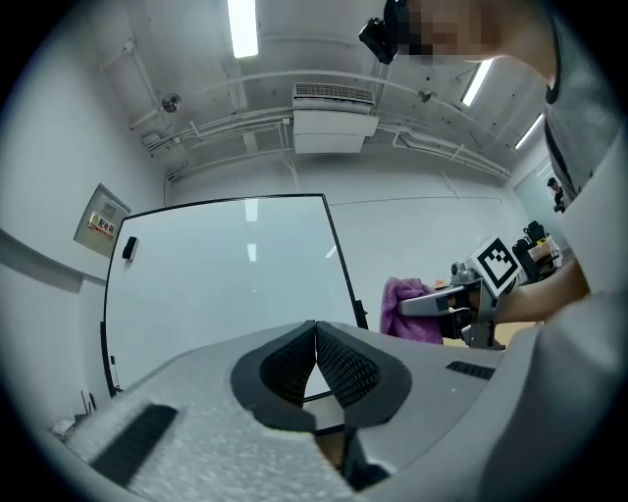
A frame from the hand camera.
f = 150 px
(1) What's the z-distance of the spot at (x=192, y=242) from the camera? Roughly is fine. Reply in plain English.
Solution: Relative to the camera, the spot at (x=192, y=242) sits at a depth of 55 cm.
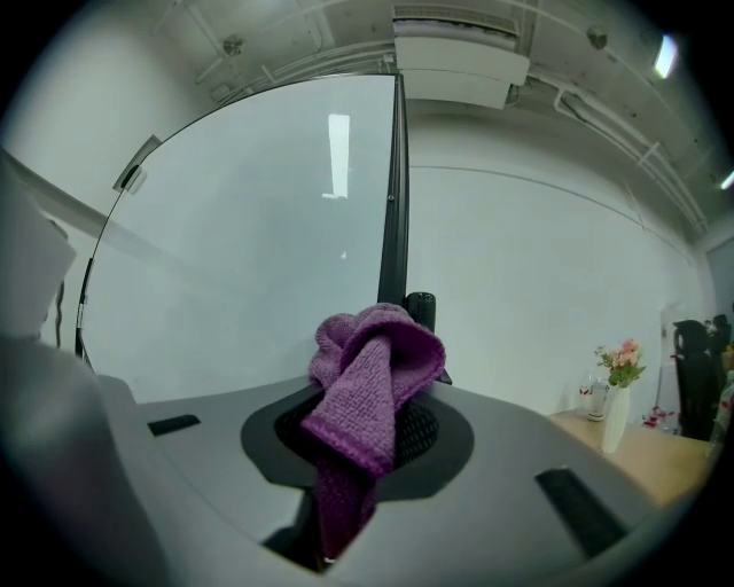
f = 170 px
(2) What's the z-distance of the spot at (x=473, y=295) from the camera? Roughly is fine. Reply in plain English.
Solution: Relative to the camera, the spot at (x=473, y=295) sits at a depth of 74 cm.
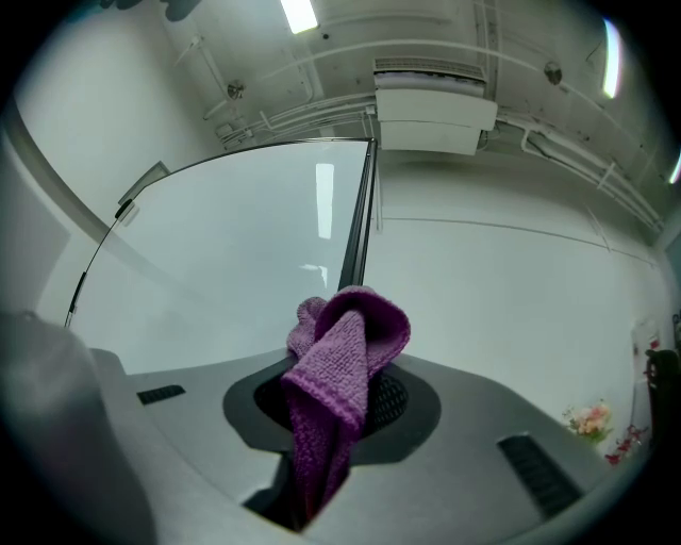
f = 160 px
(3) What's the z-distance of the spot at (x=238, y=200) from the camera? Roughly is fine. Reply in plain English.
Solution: Relative to the camera, the spot at (x=238, y=200) sits at a depth of 23 cm.
